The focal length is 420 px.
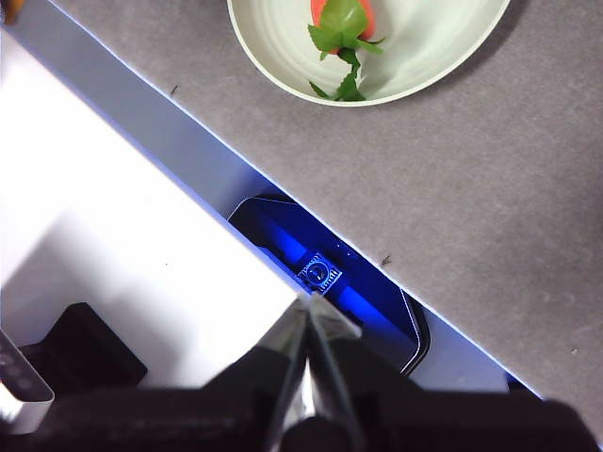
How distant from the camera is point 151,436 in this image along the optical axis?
0.173ft

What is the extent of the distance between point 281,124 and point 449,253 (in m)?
0.155

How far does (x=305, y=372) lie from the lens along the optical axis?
0.406 feet

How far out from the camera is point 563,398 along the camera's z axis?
0.265 m

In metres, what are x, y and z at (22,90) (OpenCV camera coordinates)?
(-0.270, -0.126, 0.400)

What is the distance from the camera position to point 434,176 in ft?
0.956

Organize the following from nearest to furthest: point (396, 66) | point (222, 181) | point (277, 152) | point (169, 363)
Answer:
point (396, 66) < point (277, 152) < point (169, 363) < point (222, 181)

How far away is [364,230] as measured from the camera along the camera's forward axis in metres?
0.303

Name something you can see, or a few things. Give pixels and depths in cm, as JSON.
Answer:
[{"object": "plate", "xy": [424, 56], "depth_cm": 29.2}]

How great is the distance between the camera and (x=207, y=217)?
1.122 feet

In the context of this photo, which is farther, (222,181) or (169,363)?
(222,181)

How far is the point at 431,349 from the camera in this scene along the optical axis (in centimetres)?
100.2

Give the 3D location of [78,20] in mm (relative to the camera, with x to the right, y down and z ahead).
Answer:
(-203, -181, 376)

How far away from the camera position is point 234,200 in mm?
1176

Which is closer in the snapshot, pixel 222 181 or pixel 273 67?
pixel 273 67

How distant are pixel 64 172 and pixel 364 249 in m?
0.278

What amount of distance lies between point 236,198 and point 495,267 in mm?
957

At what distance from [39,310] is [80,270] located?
0.195 ft
